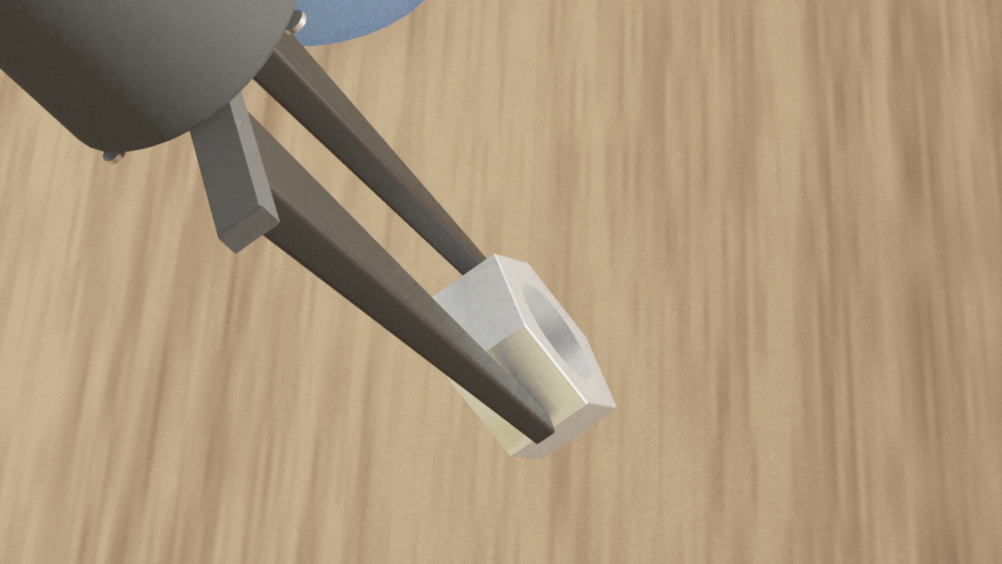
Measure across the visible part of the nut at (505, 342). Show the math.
Actual size ≈ 4.3 cm
Opposite edges: (460, 277), (572, 437)
Apparent size = √((572 - 460)² + (437 - 277)²) = 195 px
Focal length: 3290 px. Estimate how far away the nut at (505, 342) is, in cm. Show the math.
Distance from the camera = focal length · actual size / apparent size = 3290 · 4.3 / 195 = 72.5 cm
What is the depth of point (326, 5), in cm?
107.9
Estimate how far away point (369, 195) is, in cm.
104.1
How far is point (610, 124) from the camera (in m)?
1.062
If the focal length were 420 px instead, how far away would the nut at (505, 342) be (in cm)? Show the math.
Distance from the camera = focal length · actual size / apparent size = 420 · 4.3 / 195 = 9.3 cm
